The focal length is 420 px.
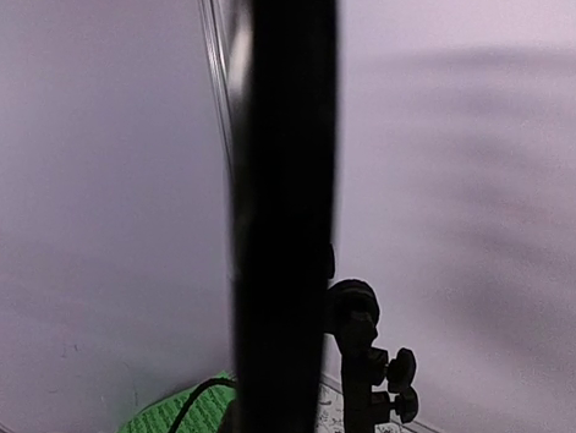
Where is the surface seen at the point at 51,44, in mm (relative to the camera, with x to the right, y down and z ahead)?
(-408, -300, 602)

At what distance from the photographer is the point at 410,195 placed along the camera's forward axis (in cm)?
60.0

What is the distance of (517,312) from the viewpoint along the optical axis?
20.21 inches

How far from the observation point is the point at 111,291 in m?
0.763

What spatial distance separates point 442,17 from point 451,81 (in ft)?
0.272

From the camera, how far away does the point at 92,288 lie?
0.734 metres

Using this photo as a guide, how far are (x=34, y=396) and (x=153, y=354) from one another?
27.9 cm

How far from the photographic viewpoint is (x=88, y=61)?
65.5 cm

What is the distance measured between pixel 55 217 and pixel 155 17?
42.8 centimetres

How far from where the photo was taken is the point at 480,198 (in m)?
0.516

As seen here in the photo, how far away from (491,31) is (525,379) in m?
0.483

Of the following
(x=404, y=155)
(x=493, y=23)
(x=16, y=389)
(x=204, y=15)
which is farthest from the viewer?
(x=204, y=15)

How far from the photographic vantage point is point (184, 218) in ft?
2.781

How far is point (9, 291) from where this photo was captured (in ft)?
2.048

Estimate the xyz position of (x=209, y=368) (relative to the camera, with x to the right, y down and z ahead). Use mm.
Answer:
(-185, 371, 957)

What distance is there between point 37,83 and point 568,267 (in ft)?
2.785

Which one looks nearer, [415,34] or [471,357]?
[415,34]

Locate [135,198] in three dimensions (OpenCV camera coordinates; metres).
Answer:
(-0.294, -0.033, 0.767)

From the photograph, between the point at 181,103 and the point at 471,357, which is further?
the point at 181,103

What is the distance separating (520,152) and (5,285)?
0.828m

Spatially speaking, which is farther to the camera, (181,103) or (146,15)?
(181,103)

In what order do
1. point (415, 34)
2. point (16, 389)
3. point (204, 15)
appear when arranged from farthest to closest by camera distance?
point (204, 15)
point (16, 389)
point (415, 34)

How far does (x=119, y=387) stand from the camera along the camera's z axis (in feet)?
2.626
